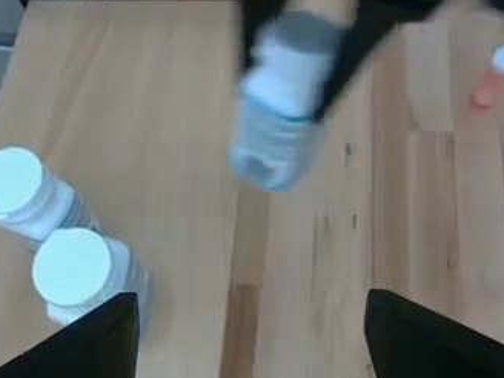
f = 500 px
Splitting the image with a vertical line between the larger white cap at column 8, row 177 and the small white bottle at column 86, row 268, is the small white bottle at column 86, row 268 in the right or left part?
right
If a detector's box for the small white bottle at column 86, row 268 landed squarely on the larger white cap at column 8, row 177, is the box displaced to the right or left of where it belongs?
left
